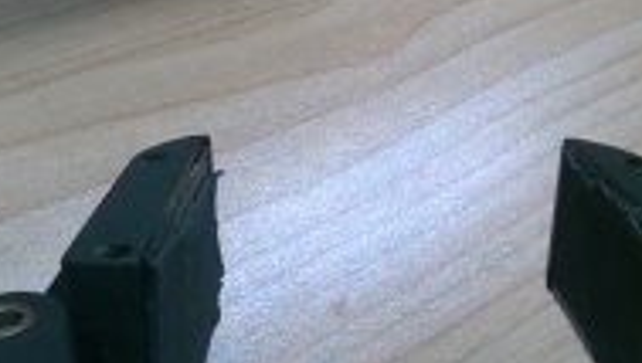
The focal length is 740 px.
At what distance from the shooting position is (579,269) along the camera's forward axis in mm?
99

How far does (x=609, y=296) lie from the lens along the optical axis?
9.0 centimetres

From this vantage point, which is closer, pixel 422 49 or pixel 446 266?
pixel 446 266

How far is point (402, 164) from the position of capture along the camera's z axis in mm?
157

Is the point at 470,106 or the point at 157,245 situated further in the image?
the point at 470,106

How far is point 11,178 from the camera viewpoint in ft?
0.449

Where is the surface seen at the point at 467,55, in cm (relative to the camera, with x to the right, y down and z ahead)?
(3.5, -3.0, 17.6)

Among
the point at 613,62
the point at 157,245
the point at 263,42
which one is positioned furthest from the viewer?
the point at 613,62

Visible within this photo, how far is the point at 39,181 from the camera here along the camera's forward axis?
0.138m

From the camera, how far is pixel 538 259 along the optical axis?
0.506ft

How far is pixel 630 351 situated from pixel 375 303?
0.062 m

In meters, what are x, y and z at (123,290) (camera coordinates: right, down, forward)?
(-0.020, 0.011, 0.076)

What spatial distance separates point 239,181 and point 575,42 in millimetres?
96

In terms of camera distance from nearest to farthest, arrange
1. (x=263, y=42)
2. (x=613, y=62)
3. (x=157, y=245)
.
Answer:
(x=157, y=245), (x=263, y=42), (x=613, y=62)

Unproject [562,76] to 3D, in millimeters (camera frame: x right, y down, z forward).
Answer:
(59, -26, 180)

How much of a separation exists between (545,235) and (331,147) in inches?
1.96

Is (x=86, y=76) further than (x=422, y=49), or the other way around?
(x=422, y=49)

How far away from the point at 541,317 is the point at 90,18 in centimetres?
11.2

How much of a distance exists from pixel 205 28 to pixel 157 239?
3.57 inches

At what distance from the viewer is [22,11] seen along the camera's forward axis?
6.05 inches

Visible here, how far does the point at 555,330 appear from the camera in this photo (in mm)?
147

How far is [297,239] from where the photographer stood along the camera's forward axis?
0.473 ft

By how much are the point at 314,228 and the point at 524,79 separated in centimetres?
6.8
